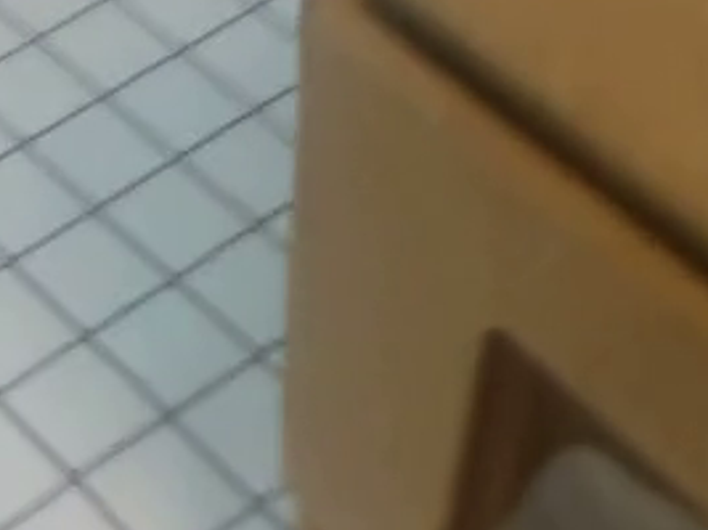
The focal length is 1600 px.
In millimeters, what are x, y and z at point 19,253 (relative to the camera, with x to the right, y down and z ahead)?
(-125, -5, 596)

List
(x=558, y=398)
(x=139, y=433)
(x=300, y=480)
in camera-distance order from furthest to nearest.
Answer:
(x=139, y=433)
(x=300, y=480)
(x=558, y=398)

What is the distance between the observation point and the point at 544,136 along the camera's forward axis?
8.96 inches

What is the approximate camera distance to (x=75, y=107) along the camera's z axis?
652 mm

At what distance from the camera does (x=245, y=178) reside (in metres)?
0.626

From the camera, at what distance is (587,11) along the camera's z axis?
0.239 m

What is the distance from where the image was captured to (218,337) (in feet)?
1.874

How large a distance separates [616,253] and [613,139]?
1.7 cm

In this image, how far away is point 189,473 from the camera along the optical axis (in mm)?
530

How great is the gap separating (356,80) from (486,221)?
0.096 ft

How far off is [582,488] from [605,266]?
0.146ft

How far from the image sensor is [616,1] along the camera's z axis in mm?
241

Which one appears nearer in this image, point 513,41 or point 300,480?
point 513,41

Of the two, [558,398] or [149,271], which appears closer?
[558,398]

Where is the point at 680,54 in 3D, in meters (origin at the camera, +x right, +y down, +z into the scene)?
(0.045, -0.029, 0.234)

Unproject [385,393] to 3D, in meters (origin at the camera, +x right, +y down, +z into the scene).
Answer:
(0.006, 0.022, 0.276)

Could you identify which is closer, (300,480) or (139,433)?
(300,480)

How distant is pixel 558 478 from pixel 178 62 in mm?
451

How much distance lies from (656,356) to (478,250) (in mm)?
32

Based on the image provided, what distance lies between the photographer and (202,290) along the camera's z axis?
1.922 feet

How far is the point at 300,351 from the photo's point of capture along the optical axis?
29.3 cm

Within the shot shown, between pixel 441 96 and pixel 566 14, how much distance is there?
2.2 centimetres

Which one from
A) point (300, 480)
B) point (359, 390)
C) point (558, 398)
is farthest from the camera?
point (300, 480)
